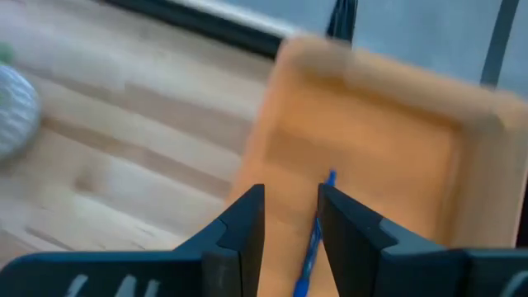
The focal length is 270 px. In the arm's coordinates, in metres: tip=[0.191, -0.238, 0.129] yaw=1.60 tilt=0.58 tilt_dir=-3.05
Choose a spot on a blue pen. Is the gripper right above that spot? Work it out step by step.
Blue pen: at (313, 235)
Where the gripper would land: (286, 203)
Offset right in the image: about 0.023 m
Offset up in the image: about -0.028 m
Image right, in the arm's axes = (cos(yaw), sin(yaw)) = (cos(1.60), sin(1.60)) = (-0.029, 1.000)
Image up, in the arm's axes = (-sin(yaw), cos(yaw)) = (-1.000, -0.029)
Move = offset right * image right + offset up * image up = 0.023 * (-0.029, 1.000) + (-0.028) * (-1.000, -0.029) = (0.027, 0.024) m
Goal = tip + move = (0.191, -0.238) + (0.027, 0.024) = (0.218, -0.214) m
Distance to move = sqrt(0.027^2 + 0.024^2) = 0.036 m
Lined up (within 0.02 m)? 0.036 >= 0.02, so no
